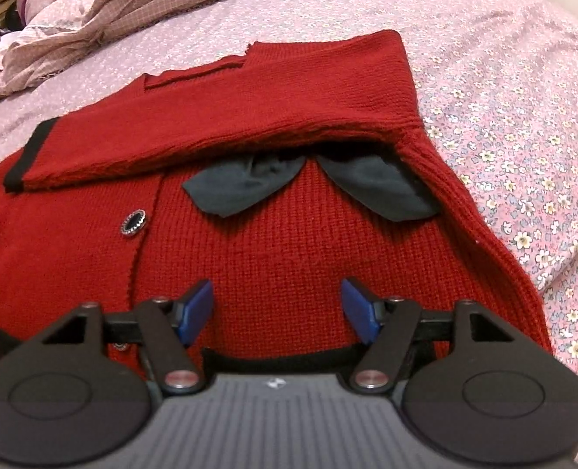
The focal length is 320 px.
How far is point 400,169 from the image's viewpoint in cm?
18.0

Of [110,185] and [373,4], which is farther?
[373,4]

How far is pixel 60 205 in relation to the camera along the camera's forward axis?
0.23m

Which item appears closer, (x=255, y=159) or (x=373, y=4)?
(x=255, y=159)

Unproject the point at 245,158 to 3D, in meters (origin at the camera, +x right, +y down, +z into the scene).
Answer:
(-0.029, -0.051, 0.212)

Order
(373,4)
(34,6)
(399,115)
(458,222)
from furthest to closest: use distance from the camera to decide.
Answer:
(34,6)
(373,4)
(399,115)
(458,222)

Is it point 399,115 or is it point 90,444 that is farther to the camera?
point 399,115

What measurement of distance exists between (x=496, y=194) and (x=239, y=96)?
0.22 metres

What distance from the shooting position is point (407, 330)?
78 millimetres

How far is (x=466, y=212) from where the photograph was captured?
142 mm

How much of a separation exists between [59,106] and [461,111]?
1.789ft

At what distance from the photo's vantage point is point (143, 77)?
333 mm

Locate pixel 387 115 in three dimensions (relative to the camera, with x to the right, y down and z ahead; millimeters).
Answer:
(63, -75, 192)

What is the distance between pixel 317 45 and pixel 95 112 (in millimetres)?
258

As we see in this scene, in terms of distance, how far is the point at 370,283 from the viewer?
156 millimetres

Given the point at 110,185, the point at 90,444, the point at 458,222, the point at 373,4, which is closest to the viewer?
the point at 90,444

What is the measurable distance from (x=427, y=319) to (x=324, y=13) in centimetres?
45.7

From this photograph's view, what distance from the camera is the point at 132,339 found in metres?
0.09

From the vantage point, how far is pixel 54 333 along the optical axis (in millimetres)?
67

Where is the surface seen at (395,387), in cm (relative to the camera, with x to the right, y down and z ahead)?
(2.2, 3.2, 5.9)

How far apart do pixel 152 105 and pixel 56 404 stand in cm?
30.6

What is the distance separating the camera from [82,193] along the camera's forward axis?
0.756 feet

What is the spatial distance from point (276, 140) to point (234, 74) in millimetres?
126
